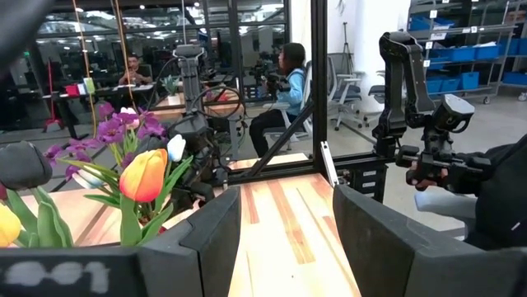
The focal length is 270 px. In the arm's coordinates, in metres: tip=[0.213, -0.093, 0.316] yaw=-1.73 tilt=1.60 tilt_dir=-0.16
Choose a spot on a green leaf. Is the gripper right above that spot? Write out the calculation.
Green leaf: pixel (130, 229)
Going straight down, the gripper lands: below the picture
Error right in the picture ≈ -0.136 m
Error up in the picture ≈ 0.108 m
Picture right, in the arm's axes = (cos(yaw), sin(yaw)) = (cos(-1.73), sin(-1.73)) = (-0.159, -0.987)
Picture up, in the arm's axes = (-sin(yaw), cos(yaw)) = (0.987, -0.159)
Move = error right · picture right + error up · picture up = -0.136 · (-0.159, -0.987) + 0.108 · (0.987, -0.159) = (0.128, 0.117) m
New position = tip + move = (0.213, -0.093) + (0.128, 0.117) = (0.341, 0.024) m
Length of the move = √(0.128² + 0.117²) = 0.173 m
Lined up (within 0.02 m)? 0.173 ≥ 0.02, so no
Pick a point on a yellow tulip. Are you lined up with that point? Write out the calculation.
Yellow tulip: pixel (142, 181)
Going straight down, the gripper lands: below the picture
Error right in the picture ≈ -0.111 m
Error up in the picture ≈ 0.097 m
Picture right, in the arm's axes = (cos(yaw), sin(yaw)) = (cos(-1.73), sin(-1.73)) = (-0.159, -0.987)
Picture up, in the arm's axes = (-sin(yaw), cos(yaw)) = (0.987, -0.159)
Move = error right · picture right + error up · picture up = -0.111 · (-0.159, -0.987) + 0.097 · (0.987, -0.159) = (0.113, 0.094) m
New position = tip + move = (0.213, -0.093) + (0.113, 0.094) = (0.326, 0.001) m
Length of the move = √(0.113² + 0.094²) = 0.147 m
Lined up (within 0.02 m)? 0.147 ≥ 0.02, so no
